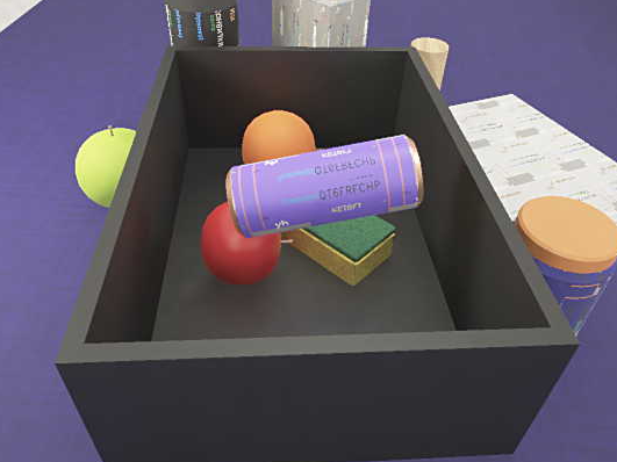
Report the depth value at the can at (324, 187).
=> 35.3 centimeters
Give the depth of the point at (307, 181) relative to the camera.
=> 35.3 centimeters
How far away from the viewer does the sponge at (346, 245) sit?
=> 43.7 centimeters
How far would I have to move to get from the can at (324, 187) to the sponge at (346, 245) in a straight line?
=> 9.6 centimeters
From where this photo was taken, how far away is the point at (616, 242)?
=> 36.0 centimeters
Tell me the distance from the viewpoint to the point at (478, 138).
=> 64.4 centimeters
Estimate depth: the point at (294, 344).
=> 26.2 centimeters
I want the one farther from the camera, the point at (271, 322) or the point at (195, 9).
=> The point at (195, 9)
